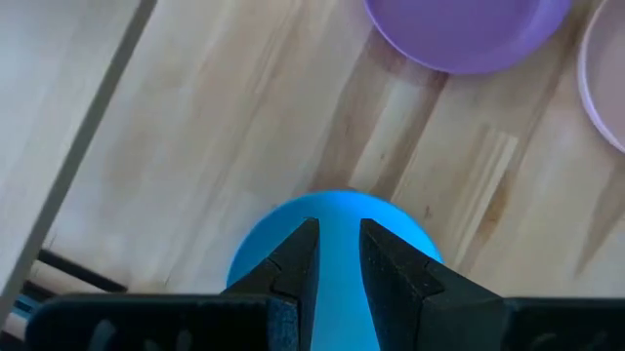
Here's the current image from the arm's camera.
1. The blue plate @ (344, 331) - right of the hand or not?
Yep.
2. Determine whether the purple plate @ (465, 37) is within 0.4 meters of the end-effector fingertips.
Yep.
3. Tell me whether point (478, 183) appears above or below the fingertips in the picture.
Above.
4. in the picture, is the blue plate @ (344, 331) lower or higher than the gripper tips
Lower.
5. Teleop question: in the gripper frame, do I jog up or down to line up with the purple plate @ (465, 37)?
Up.
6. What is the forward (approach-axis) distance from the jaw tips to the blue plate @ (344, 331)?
140 millimeters.
